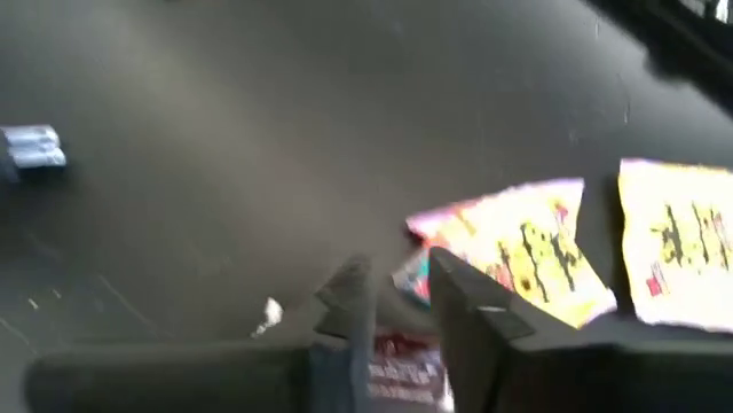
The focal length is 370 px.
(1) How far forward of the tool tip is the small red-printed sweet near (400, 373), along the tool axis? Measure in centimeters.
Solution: 3.0
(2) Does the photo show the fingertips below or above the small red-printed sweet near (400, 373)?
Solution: Above.
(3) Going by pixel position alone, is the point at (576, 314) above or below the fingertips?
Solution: Below.
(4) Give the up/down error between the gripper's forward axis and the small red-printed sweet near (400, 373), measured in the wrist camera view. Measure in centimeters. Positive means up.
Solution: -6.9
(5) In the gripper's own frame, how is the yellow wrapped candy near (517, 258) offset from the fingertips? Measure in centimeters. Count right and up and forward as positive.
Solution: (6.0, -2.7, 5.6)
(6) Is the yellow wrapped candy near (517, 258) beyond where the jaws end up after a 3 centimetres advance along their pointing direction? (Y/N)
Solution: Y.
